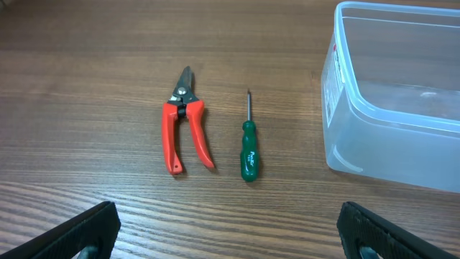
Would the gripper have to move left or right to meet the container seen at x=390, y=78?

For the container seen at x=390, y=78, it's right.

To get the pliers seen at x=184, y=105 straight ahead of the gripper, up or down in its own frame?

Move the gripper down.

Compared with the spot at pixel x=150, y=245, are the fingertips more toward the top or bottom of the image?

The fingertips are closer to the top edge than the spot at pixel x=150, y=245.

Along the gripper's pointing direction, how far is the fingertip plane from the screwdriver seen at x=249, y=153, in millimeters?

129 millimeters ahead.

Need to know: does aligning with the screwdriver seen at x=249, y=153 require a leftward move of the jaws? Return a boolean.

False

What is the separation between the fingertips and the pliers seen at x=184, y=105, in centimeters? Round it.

roughly 21 centimeters

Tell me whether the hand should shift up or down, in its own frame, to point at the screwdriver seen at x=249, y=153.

Move the gripper down.

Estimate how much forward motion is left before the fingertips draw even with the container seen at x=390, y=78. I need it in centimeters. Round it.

About 25 centimeters, forward only.

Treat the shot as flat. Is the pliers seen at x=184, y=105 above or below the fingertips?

The pliers seen at x=184, y=105 appears above the fingertips in the shot.

